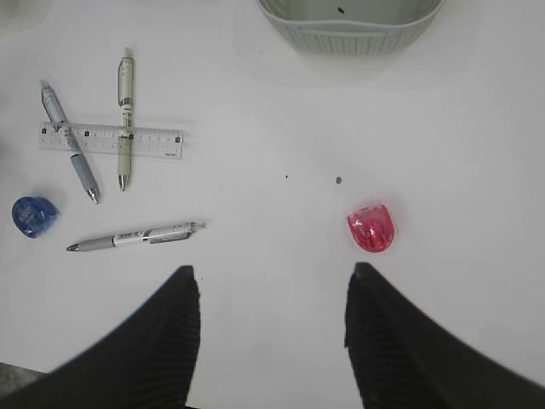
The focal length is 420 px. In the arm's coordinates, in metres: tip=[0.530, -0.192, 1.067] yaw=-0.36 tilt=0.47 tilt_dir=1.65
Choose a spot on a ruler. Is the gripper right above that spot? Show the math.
Ruler: pixel (95, 138)
Spot straight below the gripper: (326, 212)
Offset right in the image ≈ -0.241 m
Offset up in the image ≈ 0.075 m
Image right, in the arm's axes = (cos(yaw), sin(yaw)) = (cos(-0.36), sin(-0.36)) = (0.936, -0.352)
Image up, in the arm's axes = (-sin(yaw), cos(yaw)) = (0.352, 0.936)
Move = offset right × image right + offset up × image up = -0.241 × (0.936, -0.352) + 0.075 × (0.352, 0.936) = (-0.199, 0.155) m
Target = tip + move = (0.530, -0.192) + (-0.199, 0.155) = (0.331, -0.037) m
Distance to move = √((-0.199)² + 0.155²) = 0.252 m
Lined up (within 0.02 m)? 0.252 ≥ 0.02, so no
